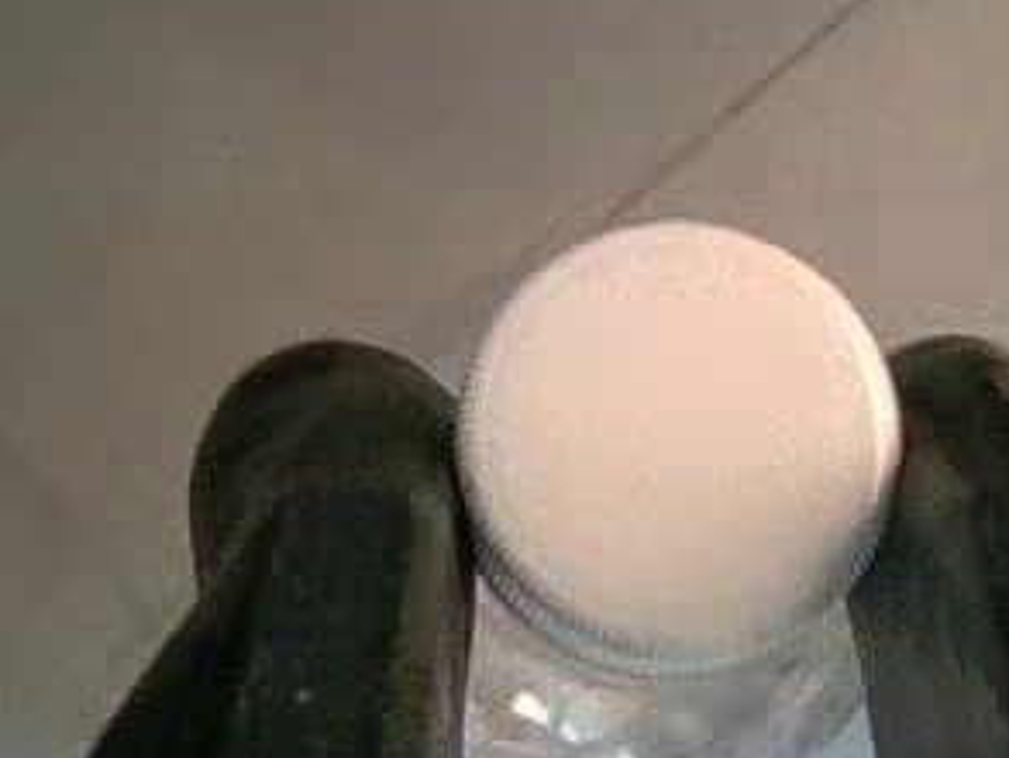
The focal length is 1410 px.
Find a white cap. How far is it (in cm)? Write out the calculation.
Position in the image: (680, 415)
Opposite edges: (605, 658), (746, 237)
Apparent size = √((746 - 605)² + (658 - 237)²) = 444 px
Actual size ≈ 2.9 cm
Distance = focal length × actual size / apparent size = 1410 × 2.9 / 444 = 9.2 cm
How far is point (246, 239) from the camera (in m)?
0.71
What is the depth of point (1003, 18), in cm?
62.7
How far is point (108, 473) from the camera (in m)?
0.75
